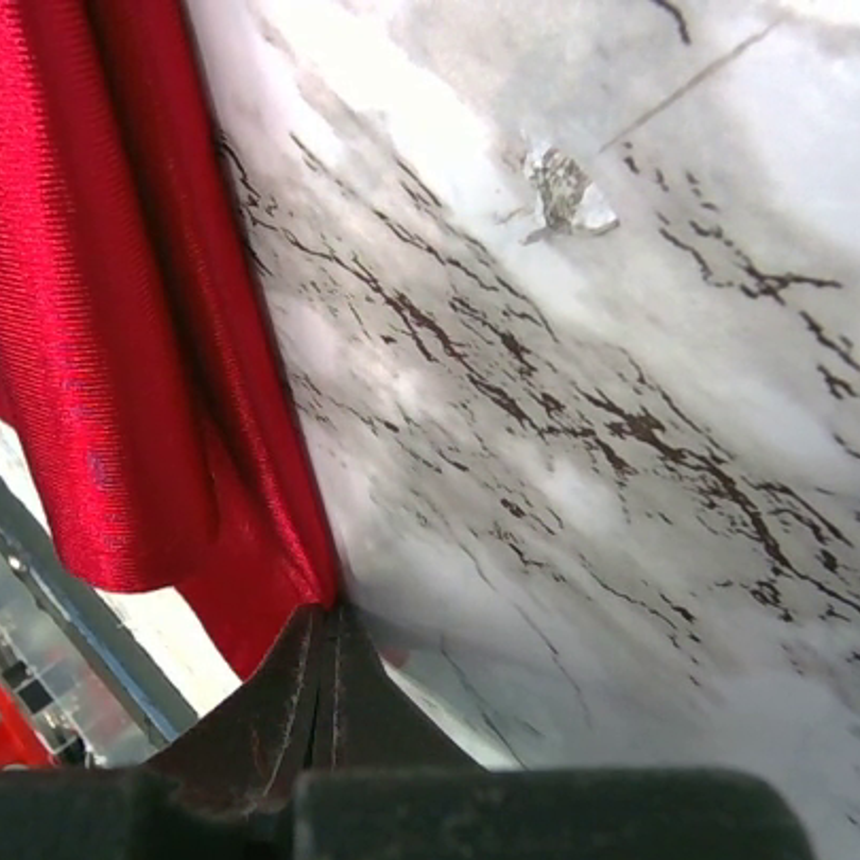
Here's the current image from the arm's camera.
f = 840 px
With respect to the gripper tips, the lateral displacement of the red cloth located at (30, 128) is 29 mm left.
